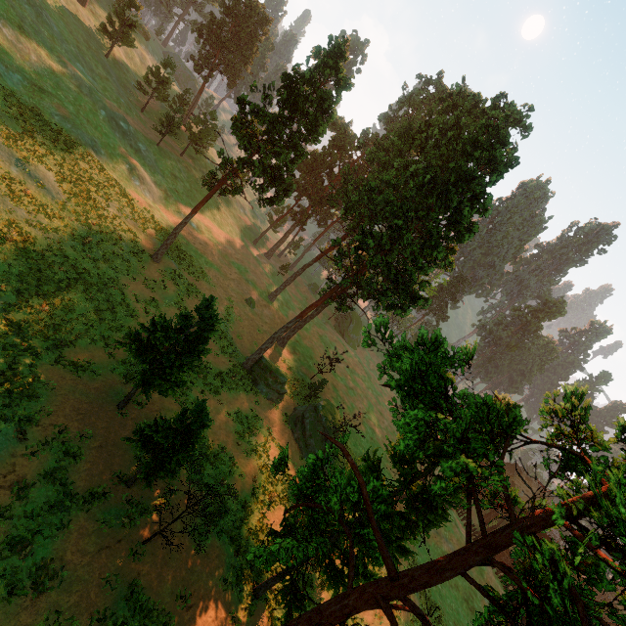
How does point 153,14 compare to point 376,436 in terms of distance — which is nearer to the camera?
point 376,436

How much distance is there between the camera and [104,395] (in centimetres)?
1836

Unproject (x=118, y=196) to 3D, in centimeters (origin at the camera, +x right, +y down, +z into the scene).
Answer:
(-1893, -1140, 3052)

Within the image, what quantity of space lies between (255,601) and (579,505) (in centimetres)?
1794

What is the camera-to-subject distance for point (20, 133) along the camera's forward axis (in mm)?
23641

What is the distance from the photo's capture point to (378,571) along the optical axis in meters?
26.0

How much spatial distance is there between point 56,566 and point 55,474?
3.56 m

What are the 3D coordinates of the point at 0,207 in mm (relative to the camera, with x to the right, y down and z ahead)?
(-19470, -6551, 19500)

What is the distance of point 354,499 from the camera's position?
8.18 m

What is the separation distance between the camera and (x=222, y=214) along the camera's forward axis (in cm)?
5275

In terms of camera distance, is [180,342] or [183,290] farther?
[183,290]

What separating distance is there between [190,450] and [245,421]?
12505 millimetres

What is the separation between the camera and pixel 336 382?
46656mm

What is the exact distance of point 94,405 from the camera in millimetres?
17438

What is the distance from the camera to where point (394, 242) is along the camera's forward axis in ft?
88.1

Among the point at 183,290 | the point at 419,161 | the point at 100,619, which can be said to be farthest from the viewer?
the point at 419,161

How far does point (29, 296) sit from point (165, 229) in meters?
18.9

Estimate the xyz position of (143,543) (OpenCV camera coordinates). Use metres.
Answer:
(-7.56, 10.26, 13.94)

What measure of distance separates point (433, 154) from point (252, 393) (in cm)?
2874

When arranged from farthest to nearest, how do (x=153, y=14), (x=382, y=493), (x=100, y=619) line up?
(x=153, y=14), (x=100, y=619), (x=382, y=493)

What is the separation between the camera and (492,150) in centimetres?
2347

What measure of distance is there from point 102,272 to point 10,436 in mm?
14436

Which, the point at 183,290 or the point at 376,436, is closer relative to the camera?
the point at 183,290
